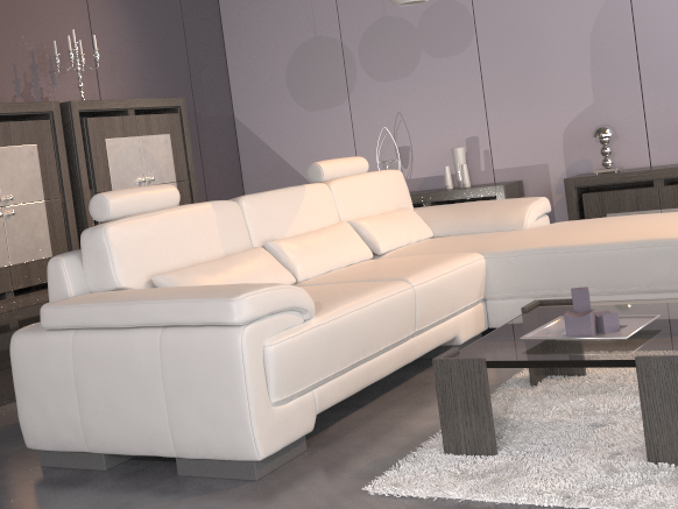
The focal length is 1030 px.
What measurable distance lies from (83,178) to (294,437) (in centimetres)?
316

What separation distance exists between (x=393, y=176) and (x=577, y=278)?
1347 millimetres

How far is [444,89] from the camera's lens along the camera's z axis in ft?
22.8

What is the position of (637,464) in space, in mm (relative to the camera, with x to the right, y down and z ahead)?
(748, 524, 2679)

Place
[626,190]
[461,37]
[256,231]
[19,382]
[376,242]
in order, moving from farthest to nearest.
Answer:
1. [461,37]
2. [626,190]
3. [376,242]
4. [256,231]
5. [19,382]

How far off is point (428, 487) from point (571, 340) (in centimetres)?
63

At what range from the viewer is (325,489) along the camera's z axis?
2.79 metres

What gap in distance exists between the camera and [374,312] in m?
3.49

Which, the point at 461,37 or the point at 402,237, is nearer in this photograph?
the point at 402,237

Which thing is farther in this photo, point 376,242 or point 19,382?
point 376,242

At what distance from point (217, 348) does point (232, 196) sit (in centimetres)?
490

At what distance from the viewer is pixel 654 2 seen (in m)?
6.25

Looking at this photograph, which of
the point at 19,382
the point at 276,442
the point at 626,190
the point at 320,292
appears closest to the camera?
the point at 276,442

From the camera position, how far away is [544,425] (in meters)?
3.09

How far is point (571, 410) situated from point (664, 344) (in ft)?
1.67

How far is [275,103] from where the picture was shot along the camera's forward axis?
25.0ft

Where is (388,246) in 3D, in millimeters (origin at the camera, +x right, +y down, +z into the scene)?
(223, -39, 4725)

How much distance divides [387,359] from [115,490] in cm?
107

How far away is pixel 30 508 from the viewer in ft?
9.60

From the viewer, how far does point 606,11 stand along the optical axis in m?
6.39

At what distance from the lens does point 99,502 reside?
9.54 feet

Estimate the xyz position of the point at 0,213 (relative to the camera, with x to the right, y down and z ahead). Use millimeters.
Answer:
(-1720, -206, 5151)

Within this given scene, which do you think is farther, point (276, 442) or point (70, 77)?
point (70, 77)
